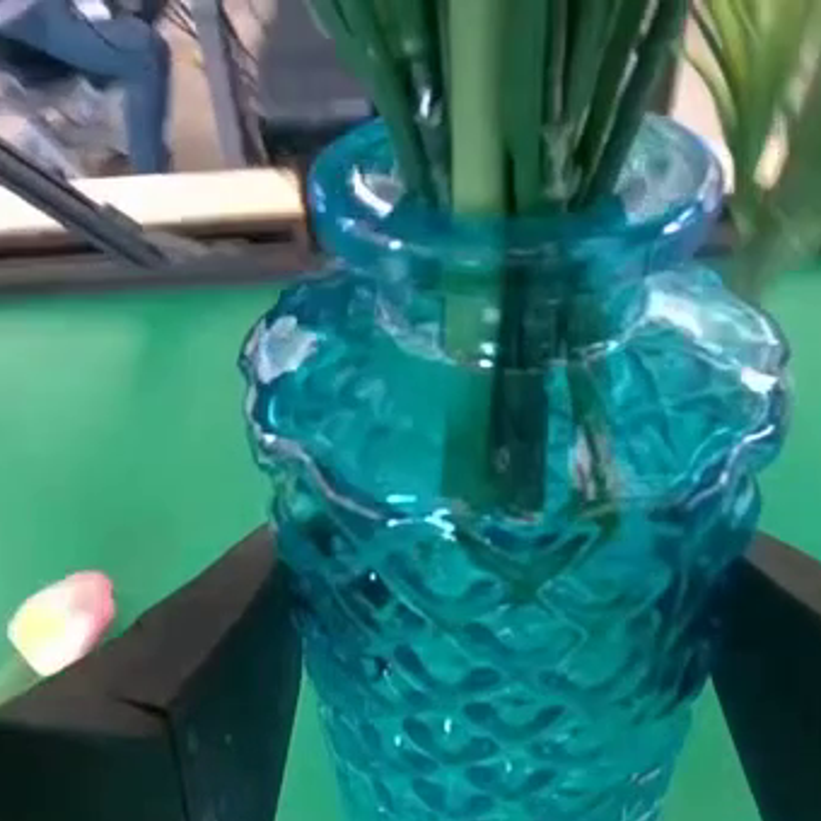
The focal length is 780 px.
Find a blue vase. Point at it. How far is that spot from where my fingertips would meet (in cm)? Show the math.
Where the fingertips would meet: at (481, 561), depth ≈ 10.9 cm
Blue vase: at (517, 389), depth ≈ 7.0 cm
Ahead = object depth - fingertip depth = 7.0 - 10.9 = -3.9 cm
Right of the fingertips ≈ -0.1 cm
Down from the fingertips ≈ -2.2 cm
Straight-line distance = √(ahead² + right² + down²) = √((-3.9)² + (-0.1)² + (-2.2)²) = 4.5 cm
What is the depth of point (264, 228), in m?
0.601
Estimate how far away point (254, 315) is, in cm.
54.2
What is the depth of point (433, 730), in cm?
8.7
